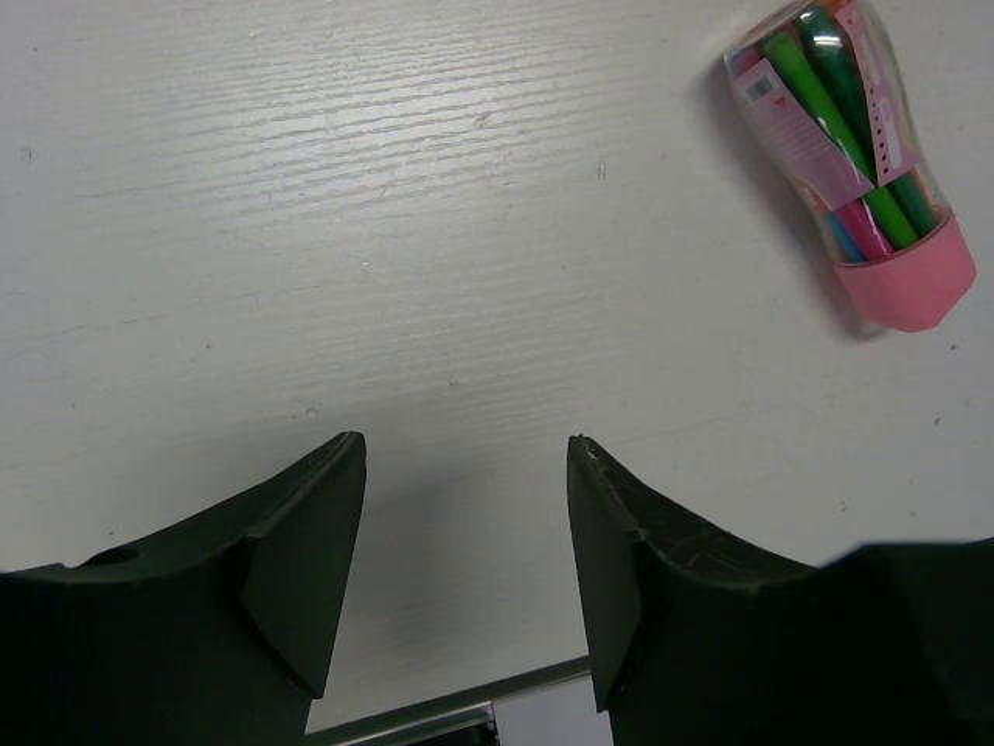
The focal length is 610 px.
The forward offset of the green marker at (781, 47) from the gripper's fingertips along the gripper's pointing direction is 12.9 cm.
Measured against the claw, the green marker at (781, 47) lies right.
